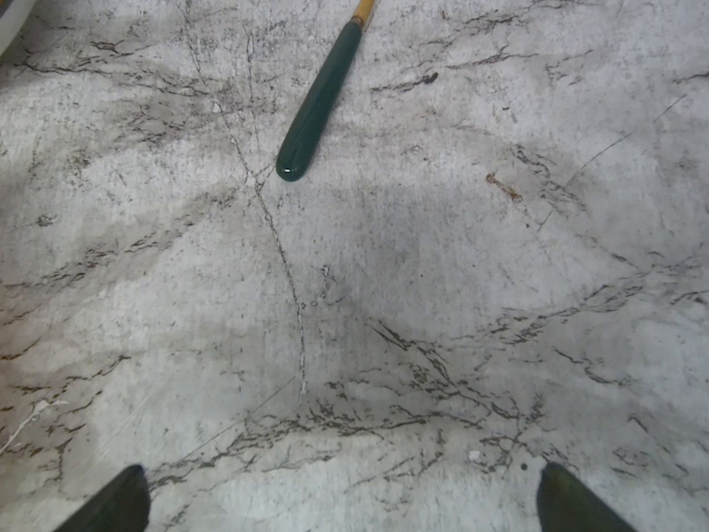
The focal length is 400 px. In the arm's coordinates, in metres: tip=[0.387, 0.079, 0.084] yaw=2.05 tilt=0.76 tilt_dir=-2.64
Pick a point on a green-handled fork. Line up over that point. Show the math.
Green-handled fork: pixel (331, 82)
Going straight down, the gripper lands at: (349, 452)
Error right in the picture ≈ -0.010 m
Error up in the picture ≈ 0.156 m
Picture right, in the arm's axes = (cos(yaw), sin(yaw)) = (cos(2.05), sin(2.05)) = (-0.461, 0.887)
Picture up, in the arm's axes = (-sin(yaw), cos(yaw)) = (-0.887, -0.461)
Move = error right × picture right + error up × picture up = -0.010 × (-0.461, 0.887) + 0.156 × (-0.887, -0.461) = (-0.134, -0.081) m
Goal = tip + move = (0.387, 0.079) + (-0.134, -0.081) = (0.253, -0.002) m
Length of the move = √((-0.134)² + (-0.081)²) = 0.157 m
Lined up already (within 0.02 m)? 0.157 ≥ 0.02, so no
